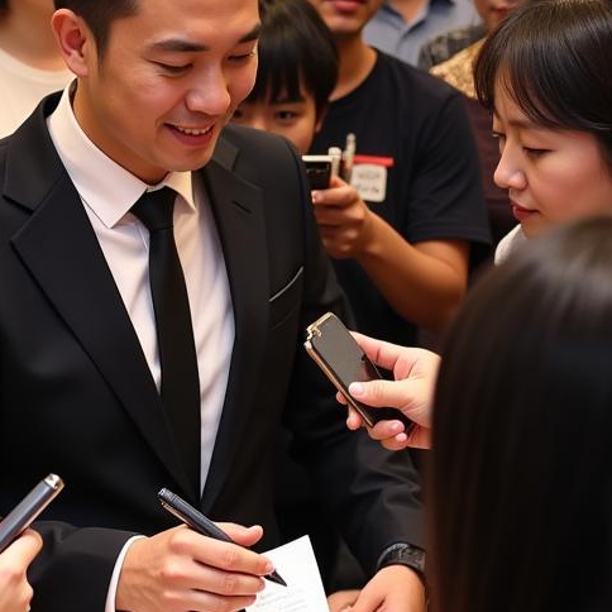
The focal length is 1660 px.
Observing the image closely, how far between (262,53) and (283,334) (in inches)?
39.1

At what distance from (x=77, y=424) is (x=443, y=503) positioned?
1.18 m

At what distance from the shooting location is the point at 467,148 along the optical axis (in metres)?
3.59

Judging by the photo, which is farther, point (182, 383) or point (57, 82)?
point (57, 82)

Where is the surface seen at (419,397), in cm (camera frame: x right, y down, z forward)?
(15, 12, 217)

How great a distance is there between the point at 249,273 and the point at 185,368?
0.64ft

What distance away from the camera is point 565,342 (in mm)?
1057

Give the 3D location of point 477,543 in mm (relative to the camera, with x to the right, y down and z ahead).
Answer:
(112, 155, 1102)

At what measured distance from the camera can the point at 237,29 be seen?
2338 mm

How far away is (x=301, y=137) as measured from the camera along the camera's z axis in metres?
3.42

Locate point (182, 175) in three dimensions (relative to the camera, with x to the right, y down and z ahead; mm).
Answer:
(-182, -194, 2454)

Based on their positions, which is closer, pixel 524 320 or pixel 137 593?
pixel 524 320

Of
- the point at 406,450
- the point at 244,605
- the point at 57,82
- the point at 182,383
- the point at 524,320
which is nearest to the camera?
the point at 524,320

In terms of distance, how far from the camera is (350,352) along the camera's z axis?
2.21 meters

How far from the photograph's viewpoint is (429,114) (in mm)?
3583

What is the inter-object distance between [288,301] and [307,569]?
560mm

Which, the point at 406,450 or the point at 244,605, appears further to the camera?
the point at 406,450

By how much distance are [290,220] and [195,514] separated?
727 millimetres

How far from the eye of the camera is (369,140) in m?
3.58

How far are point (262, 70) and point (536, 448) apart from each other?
2370mm

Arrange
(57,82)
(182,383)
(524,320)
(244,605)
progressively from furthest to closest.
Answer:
1. (57,82)
2. (182,383)
3. (244,605)
4. (524,320)

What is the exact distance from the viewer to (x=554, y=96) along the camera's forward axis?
2.35 m

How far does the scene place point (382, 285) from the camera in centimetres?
337
